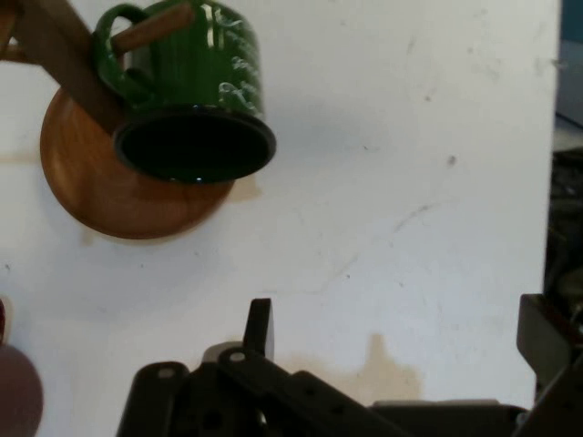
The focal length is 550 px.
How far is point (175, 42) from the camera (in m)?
0.299
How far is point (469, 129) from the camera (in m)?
0.416
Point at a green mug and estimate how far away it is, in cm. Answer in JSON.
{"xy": [189, 86], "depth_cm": 29.0}
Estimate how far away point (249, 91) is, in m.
0.307
